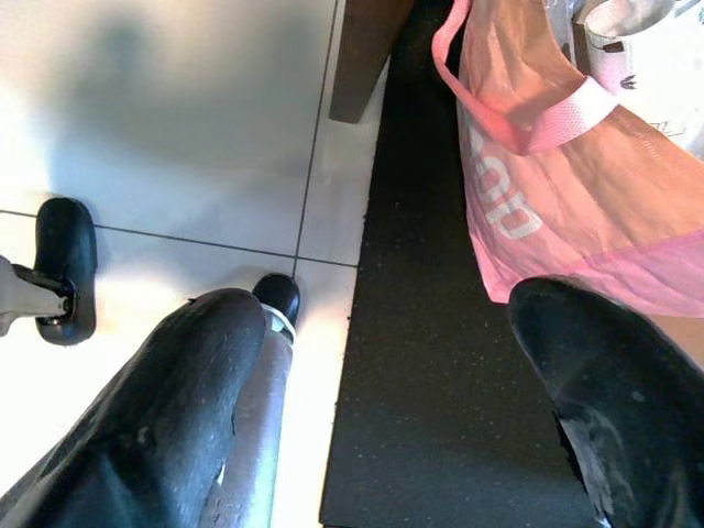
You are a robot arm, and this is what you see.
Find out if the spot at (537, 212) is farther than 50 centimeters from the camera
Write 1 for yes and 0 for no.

0

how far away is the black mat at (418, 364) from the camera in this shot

about 66.7 centimeters

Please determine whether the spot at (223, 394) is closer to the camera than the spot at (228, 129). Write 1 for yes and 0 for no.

1

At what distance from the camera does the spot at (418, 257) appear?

about 67.0 centimeters

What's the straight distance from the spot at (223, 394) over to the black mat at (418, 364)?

about 61.4 centimeters

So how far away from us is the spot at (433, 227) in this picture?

about 67.1 centimeters

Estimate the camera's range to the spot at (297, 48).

about 62.8 centimeters

